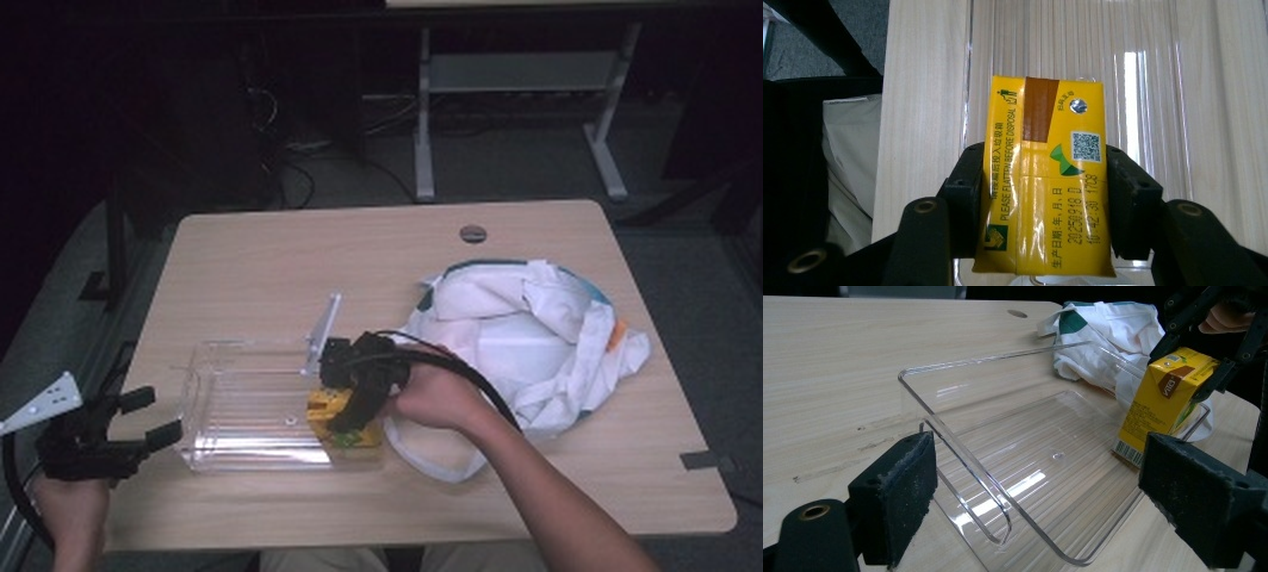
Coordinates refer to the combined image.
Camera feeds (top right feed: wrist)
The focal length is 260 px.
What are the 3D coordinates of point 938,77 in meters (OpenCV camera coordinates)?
(-0.063, -0.053, 0.212)

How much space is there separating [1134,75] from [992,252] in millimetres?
189

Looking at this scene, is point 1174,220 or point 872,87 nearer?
point 1174,220

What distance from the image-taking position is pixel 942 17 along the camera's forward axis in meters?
0.221

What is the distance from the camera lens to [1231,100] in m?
0.199

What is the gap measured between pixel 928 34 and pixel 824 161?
196 millimetres

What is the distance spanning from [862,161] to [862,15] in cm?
88.5

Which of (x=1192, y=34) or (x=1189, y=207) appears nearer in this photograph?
(x=1189, y=207)

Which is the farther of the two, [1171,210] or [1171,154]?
[1171,154]

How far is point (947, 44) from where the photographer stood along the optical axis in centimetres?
21.6

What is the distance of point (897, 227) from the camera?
0.194 meters

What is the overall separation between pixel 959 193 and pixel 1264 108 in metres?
0.247

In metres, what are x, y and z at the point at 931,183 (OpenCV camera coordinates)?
(-0.064, 0.032, 0.198)

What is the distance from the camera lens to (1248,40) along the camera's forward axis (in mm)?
208

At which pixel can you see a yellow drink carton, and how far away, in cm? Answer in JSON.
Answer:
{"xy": [1043, 120], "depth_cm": 8.0}

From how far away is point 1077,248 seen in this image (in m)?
0.069

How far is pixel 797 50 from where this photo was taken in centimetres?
92.9

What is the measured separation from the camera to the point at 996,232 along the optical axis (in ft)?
0.234
